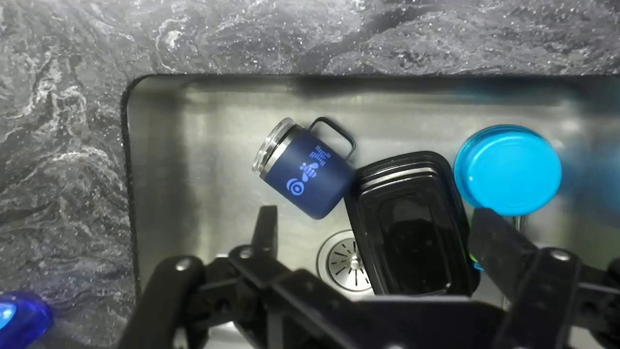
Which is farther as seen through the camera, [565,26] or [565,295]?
[565,26]

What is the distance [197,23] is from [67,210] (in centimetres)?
28.8

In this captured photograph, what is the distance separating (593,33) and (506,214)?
0.716 ft

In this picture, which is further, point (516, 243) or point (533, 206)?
point (533, 206)

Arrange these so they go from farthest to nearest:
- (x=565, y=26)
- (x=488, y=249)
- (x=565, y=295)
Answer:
(x=565, y=26) > (x=488, y=249) > (x=565, y=295)

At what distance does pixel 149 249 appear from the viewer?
478 millimetres

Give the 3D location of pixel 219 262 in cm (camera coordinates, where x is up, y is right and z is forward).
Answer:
(-2.9, -3.0, 11.8)

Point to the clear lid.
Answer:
[272, 145]

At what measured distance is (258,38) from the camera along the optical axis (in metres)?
0.356

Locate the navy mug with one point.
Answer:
[310, 179]

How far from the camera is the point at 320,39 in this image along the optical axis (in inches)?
13.58

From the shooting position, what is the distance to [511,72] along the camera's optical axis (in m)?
0.321

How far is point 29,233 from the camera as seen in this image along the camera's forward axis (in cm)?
46.6

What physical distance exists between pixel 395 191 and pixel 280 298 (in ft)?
1.277

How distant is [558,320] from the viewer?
80 millimetres

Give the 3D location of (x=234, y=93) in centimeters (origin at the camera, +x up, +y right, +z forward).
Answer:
(12.0, -10.9, 51.1)

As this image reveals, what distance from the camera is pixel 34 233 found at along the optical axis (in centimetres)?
46.5

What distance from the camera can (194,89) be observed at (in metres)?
0.518

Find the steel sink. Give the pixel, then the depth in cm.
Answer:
[218,208], 55.7 cm

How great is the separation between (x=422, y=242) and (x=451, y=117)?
170 millimetres
